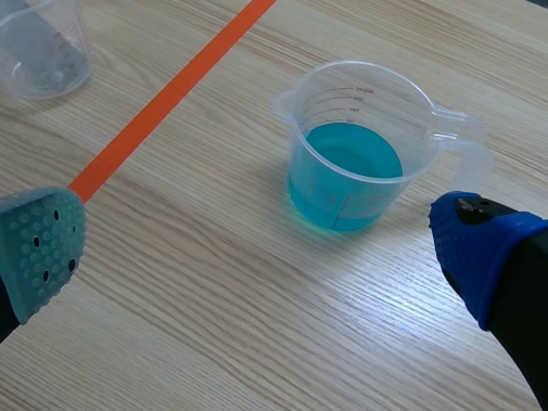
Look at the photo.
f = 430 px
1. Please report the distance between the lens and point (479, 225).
9.1 centimetres
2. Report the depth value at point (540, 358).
7.6 centimetres
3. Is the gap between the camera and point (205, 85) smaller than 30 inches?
yes
